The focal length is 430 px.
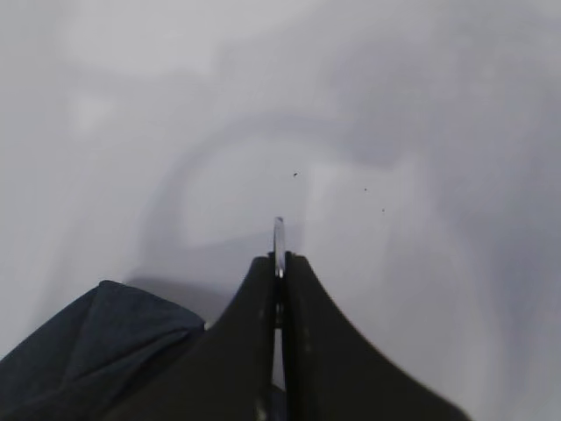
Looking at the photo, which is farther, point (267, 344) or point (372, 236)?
point (372, 236)

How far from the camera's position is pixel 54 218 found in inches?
9.64

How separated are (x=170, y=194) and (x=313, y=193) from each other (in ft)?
0.256

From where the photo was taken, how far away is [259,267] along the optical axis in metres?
0.108

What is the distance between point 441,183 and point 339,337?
15.1cm

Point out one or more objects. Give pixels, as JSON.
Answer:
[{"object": "thin silver ring", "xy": [279, 231]}]

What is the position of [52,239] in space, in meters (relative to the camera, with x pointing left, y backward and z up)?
(0.129, -0.243, -0.025)

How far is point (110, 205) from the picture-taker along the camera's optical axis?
0.240 metres

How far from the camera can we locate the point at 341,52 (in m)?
0.231

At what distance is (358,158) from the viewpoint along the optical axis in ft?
0.719

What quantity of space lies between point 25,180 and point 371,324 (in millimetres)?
208

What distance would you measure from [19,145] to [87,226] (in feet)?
0.222

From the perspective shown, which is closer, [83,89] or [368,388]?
[368,388]

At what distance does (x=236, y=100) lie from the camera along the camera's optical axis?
23.6 cm

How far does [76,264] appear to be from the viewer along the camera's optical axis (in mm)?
238

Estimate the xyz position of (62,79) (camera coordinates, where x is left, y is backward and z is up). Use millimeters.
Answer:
(131, -258, 68)

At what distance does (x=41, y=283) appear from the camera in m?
0.240
